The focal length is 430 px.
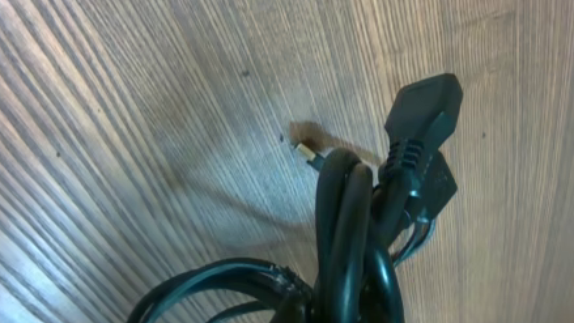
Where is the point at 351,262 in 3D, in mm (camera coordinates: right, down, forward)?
(13, 21, 86)

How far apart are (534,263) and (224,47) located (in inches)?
15.08

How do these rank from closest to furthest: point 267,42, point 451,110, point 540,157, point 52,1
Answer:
point 451,110, point 52,1, point 267,42, point 540,157

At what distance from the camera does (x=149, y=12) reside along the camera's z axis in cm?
19.8

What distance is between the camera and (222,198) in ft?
0.873

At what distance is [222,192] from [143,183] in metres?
0.045

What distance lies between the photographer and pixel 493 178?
32.1 centimetres

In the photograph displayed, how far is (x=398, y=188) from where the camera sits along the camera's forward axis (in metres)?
0.119

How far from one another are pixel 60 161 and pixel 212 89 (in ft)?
0.279

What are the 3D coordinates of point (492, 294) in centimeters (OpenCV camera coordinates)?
(21.6, 14.1, 42.4)

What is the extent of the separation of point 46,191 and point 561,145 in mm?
360

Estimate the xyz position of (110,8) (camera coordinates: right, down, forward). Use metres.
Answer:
(-0.077, -0.067, 0.194)

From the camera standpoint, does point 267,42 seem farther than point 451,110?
Yes

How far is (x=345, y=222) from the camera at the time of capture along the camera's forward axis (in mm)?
93

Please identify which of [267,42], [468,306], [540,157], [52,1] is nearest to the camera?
[52,1]

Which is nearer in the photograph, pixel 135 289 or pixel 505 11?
pixel 505 11

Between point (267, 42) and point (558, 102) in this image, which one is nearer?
point (267, 42)

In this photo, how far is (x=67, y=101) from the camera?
0.695 ft

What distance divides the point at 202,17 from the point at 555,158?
0.970 ft

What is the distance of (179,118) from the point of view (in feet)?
0.755

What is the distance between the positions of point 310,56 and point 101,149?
0.119 m

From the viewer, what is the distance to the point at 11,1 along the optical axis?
0.184 metres

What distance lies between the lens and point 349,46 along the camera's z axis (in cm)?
23.0
